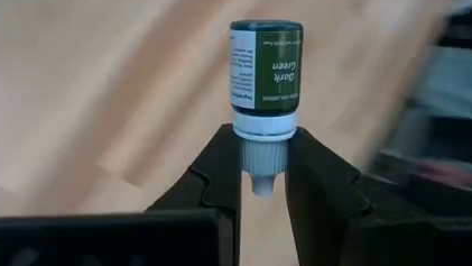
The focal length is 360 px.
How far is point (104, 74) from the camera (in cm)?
29.6
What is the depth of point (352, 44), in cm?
48.7
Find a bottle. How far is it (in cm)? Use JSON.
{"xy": [265, 75], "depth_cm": 8.9}
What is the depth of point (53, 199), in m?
0.284
